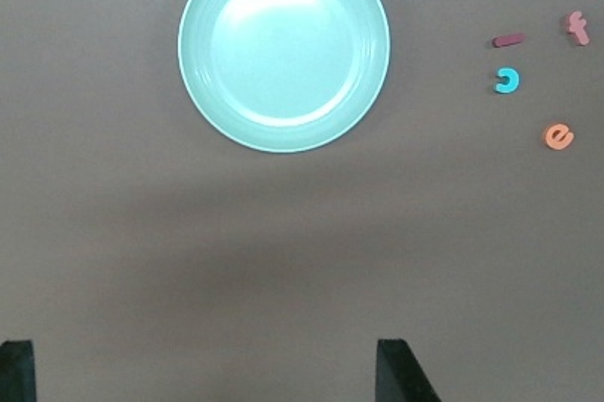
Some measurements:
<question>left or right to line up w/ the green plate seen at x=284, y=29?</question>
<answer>right</answer>
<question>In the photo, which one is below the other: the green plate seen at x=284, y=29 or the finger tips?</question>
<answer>the finger tips</answer>
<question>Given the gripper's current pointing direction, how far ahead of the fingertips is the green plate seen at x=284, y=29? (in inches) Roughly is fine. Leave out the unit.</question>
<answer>16</answer>
